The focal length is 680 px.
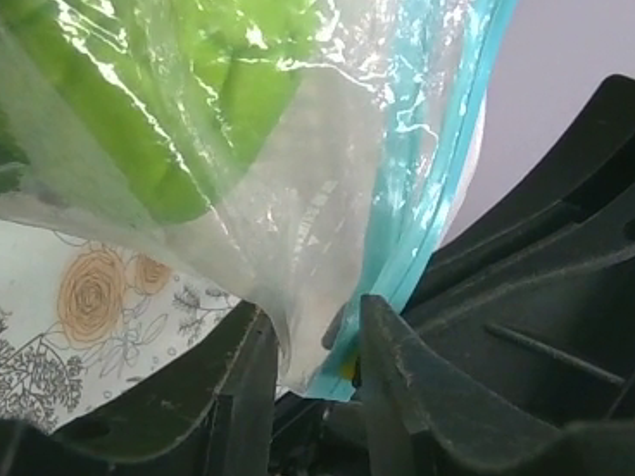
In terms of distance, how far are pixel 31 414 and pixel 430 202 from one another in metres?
0.18

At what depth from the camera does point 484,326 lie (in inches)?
6.65

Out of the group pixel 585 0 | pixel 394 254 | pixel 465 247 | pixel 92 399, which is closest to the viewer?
pixel 394 254

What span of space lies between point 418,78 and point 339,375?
70mm

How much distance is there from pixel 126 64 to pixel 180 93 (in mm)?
12

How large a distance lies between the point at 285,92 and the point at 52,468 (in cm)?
10.1

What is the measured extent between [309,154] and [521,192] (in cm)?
8.1

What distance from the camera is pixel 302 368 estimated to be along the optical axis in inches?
5.99

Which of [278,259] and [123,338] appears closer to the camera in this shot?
[278,259]

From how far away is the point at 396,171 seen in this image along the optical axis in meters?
0.15

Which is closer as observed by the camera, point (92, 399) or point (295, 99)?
point (295, 99)

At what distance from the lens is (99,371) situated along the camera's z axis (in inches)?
11.45

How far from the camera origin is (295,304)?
143 millimetres

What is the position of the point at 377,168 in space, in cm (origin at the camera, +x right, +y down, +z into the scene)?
(1.3, -1.5, 14.6)

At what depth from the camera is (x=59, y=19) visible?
0.09 m

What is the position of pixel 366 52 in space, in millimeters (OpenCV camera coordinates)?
(10, -38, 137)

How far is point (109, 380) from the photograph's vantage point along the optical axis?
0.978 ft

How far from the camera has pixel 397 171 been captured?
149mm

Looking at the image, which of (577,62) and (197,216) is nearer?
(197,216)

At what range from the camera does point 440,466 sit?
0.192 ft

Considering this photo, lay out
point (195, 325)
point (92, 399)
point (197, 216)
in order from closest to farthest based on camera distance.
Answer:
point (197, 216) → point (92, 399) → point (195, 325)

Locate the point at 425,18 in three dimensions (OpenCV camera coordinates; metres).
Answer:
(0.023, -0.047, 0.143)

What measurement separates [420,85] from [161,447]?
10.4 cm
